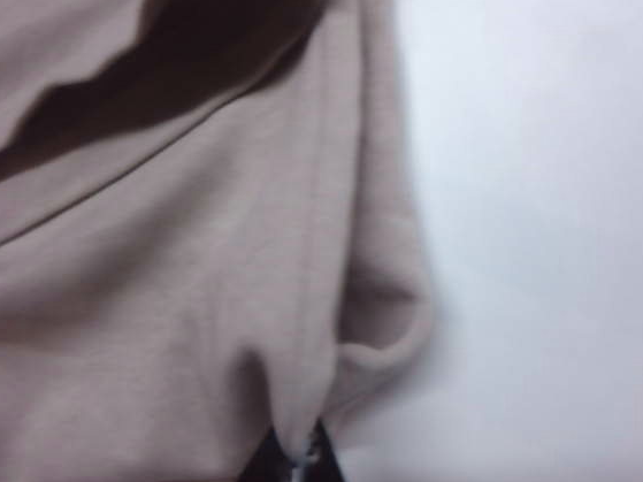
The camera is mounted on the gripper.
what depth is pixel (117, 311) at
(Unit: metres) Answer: 0.148 m.
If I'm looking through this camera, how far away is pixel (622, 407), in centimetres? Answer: Depth: 10.4 cm.
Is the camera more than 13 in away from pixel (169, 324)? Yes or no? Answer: no
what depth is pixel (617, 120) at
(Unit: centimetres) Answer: Pixel (617, 120) sits about 10.3 cm away.
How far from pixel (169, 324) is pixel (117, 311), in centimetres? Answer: Just about 1.7 cm.
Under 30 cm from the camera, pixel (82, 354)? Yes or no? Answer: yes
